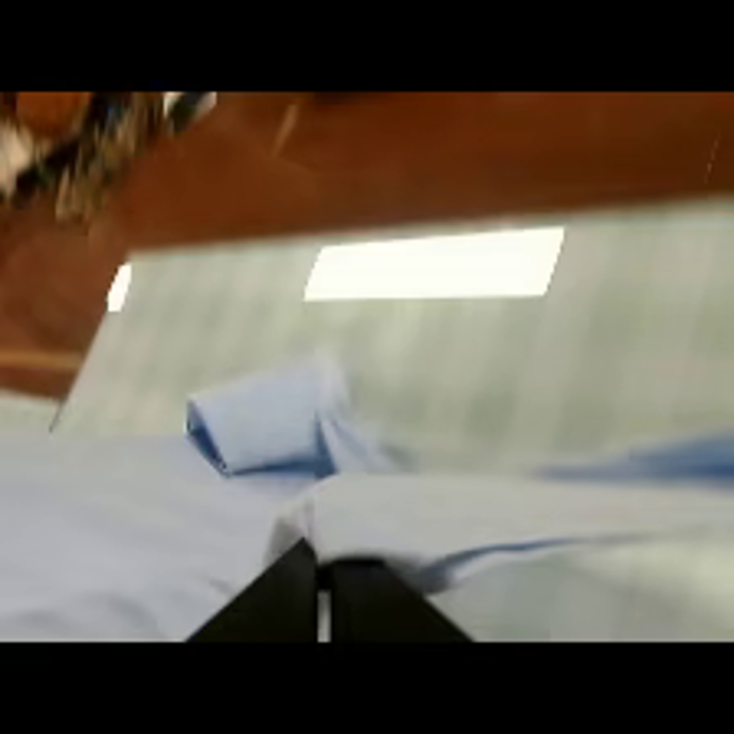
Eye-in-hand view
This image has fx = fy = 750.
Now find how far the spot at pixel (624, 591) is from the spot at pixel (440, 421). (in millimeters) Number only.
208
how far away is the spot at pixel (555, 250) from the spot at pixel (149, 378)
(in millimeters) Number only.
474
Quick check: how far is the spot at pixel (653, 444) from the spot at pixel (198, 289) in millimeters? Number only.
557
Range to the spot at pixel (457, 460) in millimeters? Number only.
580
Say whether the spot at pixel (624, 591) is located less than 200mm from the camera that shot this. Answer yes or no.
No.
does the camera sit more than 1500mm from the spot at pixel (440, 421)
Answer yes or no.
No.
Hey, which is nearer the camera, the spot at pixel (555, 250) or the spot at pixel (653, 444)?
spot at pixel (653, 444)
